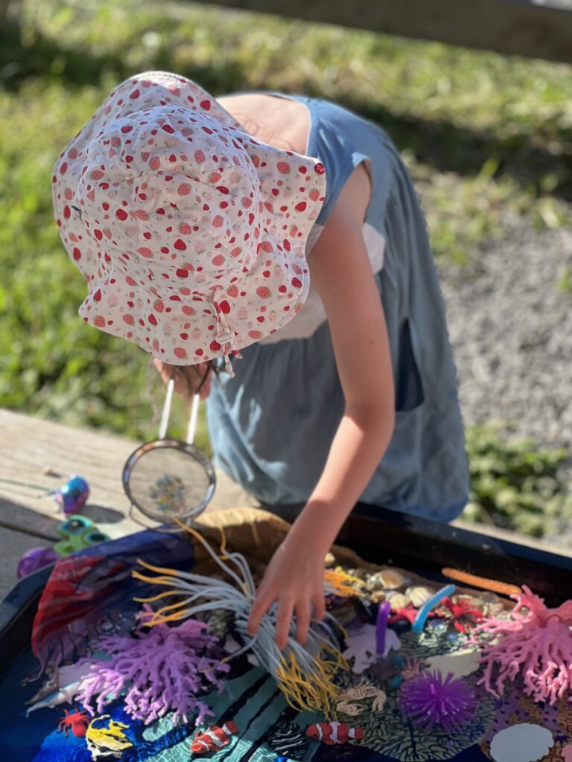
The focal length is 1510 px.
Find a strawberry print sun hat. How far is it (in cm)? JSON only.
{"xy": [185, 222], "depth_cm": 141.5}
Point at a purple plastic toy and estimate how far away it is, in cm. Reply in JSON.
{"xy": [437, 700], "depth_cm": 158.3}
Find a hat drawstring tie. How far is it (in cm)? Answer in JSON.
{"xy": [224, 336], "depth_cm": 149.4}
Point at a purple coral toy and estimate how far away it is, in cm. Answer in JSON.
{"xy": [157, 672], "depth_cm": 161.7}
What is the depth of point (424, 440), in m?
2.103
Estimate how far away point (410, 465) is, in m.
2.024
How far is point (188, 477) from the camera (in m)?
1.835
